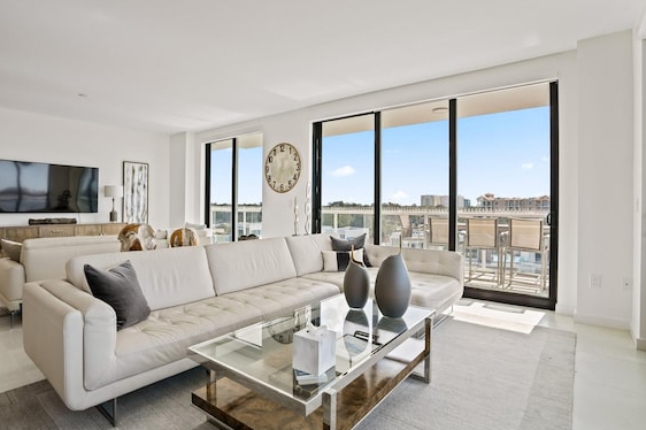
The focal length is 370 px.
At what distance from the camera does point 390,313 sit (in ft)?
7.46

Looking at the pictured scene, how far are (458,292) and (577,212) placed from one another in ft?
4.51

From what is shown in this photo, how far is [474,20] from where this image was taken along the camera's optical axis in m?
3.03

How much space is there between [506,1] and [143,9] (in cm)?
280

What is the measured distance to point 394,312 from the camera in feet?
7.42

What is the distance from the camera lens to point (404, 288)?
2.26 metres

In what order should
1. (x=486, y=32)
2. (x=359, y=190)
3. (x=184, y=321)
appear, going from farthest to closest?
(x=359, y=190)
(x=486, y=32)
(x=184, y=321)

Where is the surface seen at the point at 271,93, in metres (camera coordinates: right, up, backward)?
(-0.71, 1.67, -5.03)

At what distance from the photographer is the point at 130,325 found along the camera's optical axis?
2.06m

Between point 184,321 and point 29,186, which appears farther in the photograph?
point 29,186

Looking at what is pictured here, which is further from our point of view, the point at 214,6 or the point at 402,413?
the point at 214,6

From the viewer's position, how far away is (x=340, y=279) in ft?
11.4

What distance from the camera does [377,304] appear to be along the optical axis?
2.34 metres

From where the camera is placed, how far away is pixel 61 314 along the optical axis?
1706 mm

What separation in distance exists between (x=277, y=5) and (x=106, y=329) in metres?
2.51

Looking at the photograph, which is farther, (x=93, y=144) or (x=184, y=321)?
(x=93, y=144)

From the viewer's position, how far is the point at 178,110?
5.93 meters

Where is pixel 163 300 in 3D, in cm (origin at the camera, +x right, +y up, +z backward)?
(-107, -58, -247)

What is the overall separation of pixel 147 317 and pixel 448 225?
3.52 m

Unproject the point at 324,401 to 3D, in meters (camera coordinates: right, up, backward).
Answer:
(0.01, -0.71, -1.42)

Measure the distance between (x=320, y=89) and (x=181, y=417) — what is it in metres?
4.07

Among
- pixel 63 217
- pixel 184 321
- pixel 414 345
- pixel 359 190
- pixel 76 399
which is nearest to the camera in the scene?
pixel 76 399

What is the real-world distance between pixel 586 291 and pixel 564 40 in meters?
2.34
